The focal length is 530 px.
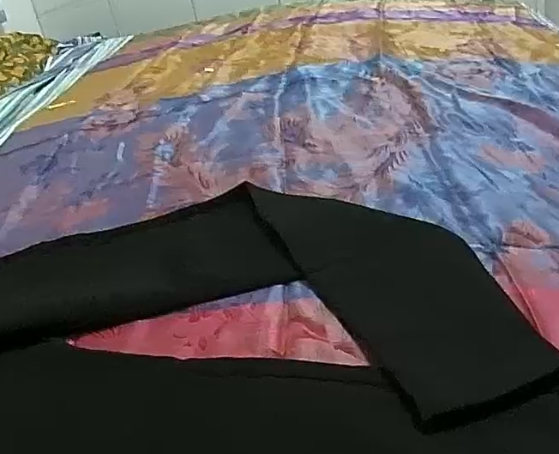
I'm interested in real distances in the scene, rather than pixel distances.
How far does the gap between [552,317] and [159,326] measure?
34.9 centimetres

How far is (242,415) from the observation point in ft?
1.160

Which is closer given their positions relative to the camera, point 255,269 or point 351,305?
point 351,305

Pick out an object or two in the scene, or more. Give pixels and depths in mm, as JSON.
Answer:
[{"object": "wide bed", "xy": [447, 144], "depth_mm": 667}]

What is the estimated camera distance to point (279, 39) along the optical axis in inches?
51.55

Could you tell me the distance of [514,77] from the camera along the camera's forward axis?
868 millimetres

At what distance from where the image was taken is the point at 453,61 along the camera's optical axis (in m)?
0.971

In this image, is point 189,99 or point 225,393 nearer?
point 225,393

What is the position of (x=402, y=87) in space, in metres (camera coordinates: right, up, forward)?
(0.204, 0.246, 0.865)

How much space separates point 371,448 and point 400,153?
440 mm

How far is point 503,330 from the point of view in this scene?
37.4 centimetres

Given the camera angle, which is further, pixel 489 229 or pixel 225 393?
pixel 489 229

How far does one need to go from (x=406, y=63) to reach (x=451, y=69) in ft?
0.314

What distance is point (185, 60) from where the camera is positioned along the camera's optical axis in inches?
51.69

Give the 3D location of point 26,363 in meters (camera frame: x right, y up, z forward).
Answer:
(-0.248, -0.120, 0.459)

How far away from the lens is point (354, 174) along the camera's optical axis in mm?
639

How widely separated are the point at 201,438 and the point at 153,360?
0.100 meters

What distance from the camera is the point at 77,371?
0.431 m
